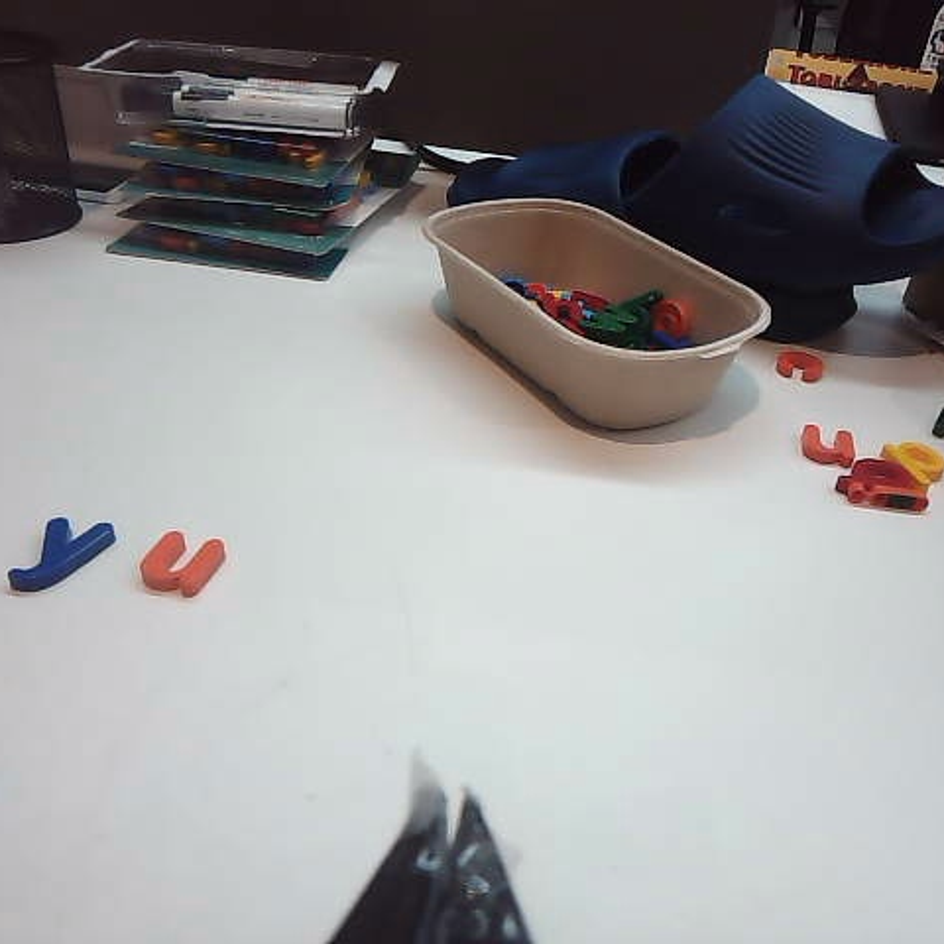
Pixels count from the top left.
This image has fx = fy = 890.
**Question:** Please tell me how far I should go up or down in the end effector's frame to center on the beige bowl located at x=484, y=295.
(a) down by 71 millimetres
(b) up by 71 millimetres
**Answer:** (a)

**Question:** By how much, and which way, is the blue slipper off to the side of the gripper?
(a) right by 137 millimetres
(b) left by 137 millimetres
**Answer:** (a)

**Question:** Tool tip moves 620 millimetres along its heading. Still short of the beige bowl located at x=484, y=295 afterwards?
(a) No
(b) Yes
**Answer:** (a)

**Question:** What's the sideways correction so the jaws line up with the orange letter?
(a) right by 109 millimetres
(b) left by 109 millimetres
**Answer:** (b)

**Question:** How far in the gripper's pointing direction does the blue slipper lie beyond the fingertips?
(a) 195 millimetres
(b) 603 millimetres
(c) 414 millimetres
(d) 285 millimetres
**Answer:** (c)

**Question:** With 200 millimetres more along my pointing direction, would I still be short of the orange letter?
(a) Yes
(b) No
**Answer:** (b)

